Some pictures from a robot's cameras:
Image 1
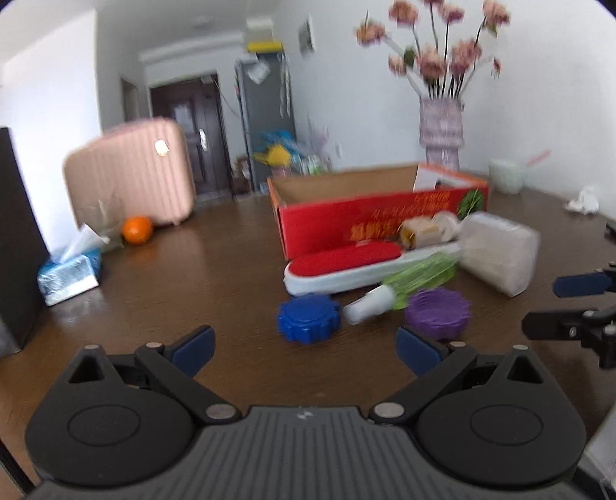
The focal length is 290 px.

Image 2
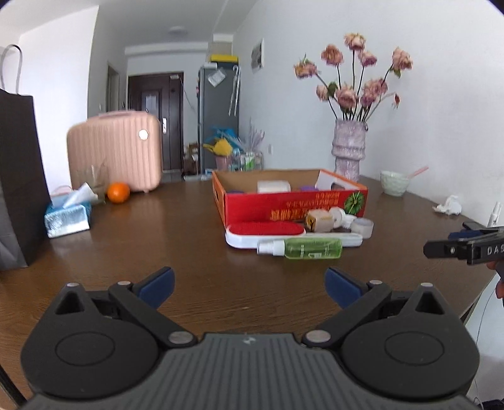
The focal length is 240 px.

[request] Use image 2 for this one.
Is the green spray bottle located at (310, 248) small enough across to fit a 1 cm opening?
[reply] no
